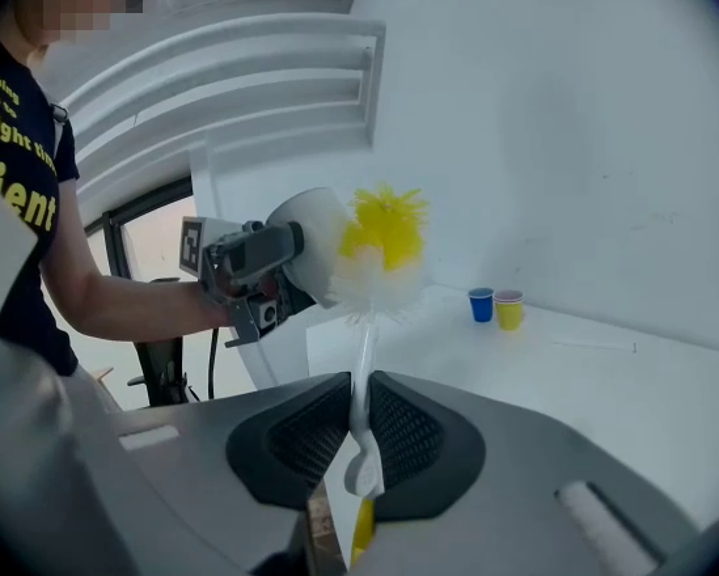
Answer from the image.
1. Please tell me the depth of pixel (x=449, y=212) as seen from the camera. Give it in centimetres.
Roughly 67.0 centimetres
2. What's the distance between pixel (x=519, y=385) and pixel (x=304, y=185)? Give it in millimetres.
Roughly 1183 millimetres
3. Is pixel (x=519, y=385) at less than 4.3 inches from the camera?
No
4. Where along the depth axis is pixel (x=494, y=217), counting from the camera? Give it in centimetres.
Roughly 50.1 centimetres
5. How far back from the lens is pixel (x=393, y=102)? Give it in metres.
Roughly 0.702 metres
